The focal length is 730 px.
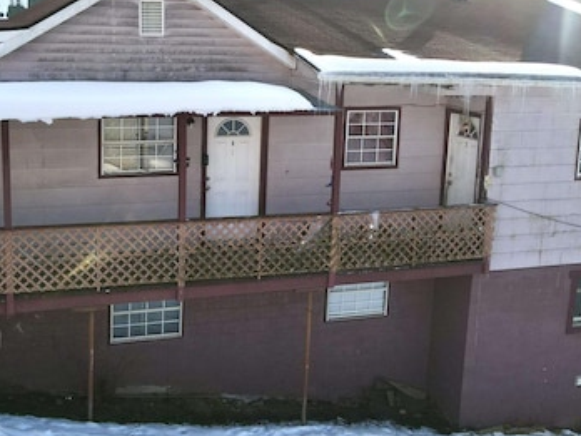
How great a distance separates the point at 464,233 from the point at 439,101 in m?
2.47

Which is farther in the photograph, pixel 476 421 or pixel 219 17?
pixel 476 421

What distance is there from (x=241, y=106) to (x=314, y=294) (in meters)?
4.48

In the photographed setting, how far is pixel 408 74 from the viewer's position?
11.4 m

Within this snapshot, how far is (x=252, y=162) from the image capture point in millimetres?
12275

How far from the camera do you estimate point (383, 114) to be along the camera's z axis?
42.3 ft

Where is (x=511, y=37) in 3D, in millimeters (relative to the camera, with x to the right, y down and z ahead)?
(4431, -3631, 14691)

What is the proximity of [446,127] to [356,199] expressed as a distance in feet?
7.07

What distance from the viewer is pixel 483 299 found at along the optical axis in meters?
13.4

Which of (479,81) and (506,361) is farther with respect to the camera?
(506,361)

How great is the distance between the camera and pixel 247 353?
13.1 meters

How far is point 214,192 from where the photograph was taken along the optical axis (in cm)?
1212

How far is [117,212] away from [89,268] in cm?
156

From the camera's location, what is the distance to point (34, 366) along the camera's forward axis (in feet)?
38.7

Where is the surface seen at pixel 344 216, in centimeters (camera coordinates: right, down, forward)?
(83, -4, 1146)

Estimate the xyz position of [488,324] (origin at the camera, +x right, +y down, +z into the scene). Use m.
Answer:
(3.51, 1.88, 13.58)

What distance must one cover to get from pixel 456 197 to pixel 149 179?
5623 millimetres

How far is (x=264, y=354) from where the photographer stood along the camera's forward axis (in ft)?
43.5

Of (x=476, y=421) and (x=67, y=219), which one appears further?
(x=476, y=421)

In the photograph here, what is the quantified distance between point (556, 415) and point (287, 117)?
7.76 m

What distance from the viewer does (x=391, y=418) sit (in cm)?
1402
